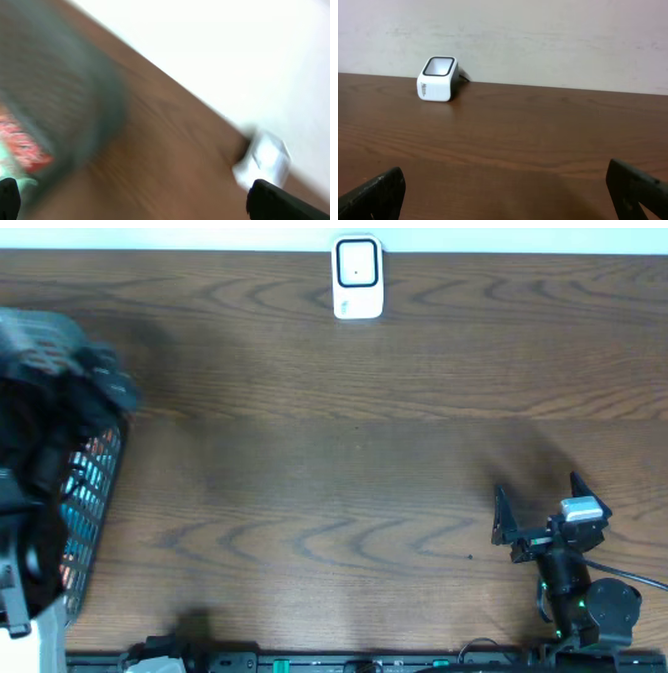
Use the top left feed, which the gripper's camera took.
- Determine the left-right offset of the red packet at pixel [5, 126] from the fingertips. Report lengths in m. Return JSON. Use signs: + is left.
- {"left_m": 0.235}
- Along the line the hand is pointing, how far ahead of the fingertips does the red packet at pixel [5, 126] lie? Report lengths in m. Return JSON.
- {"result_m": 0.311}
